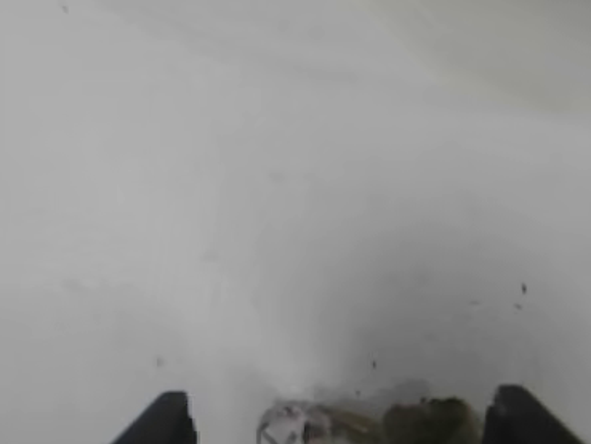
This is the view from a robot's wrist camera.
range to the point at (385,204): 15 centimeters
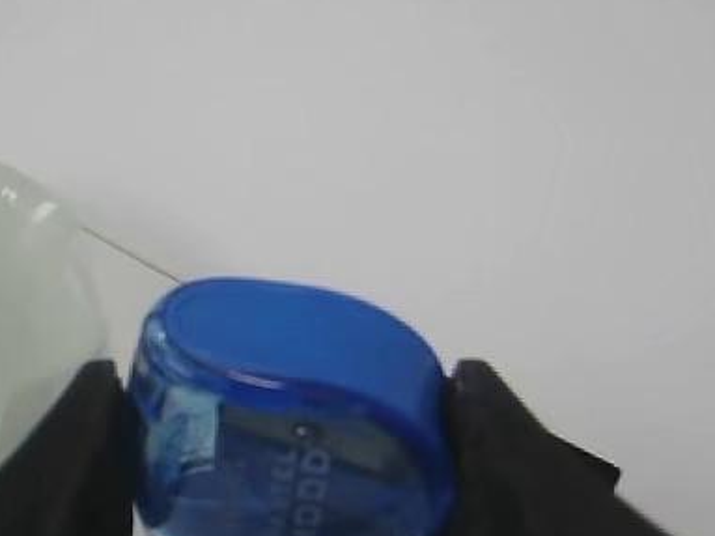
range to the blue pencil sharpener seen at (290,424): 10 centimeters
